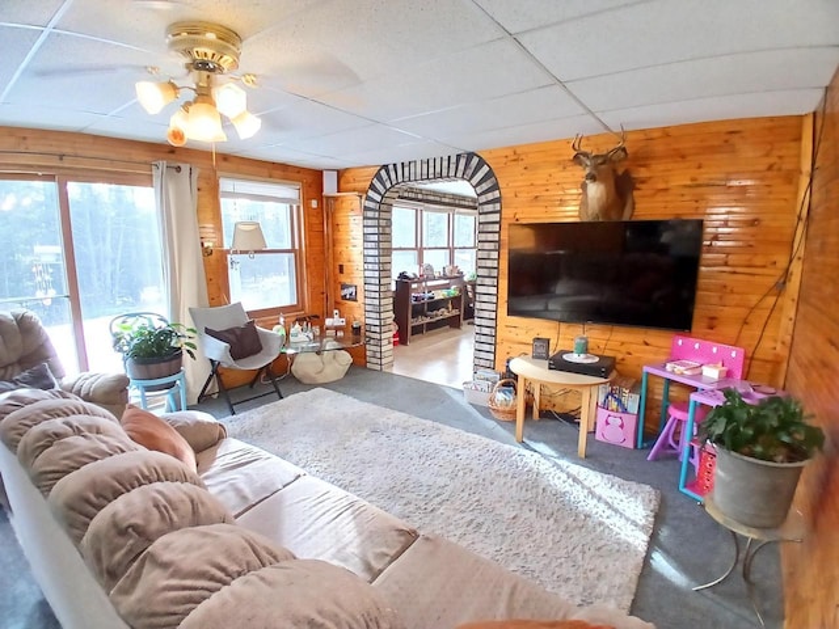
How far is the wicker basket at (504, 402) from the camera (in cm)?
351.2
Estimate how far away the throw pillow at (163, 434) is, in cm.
164.1
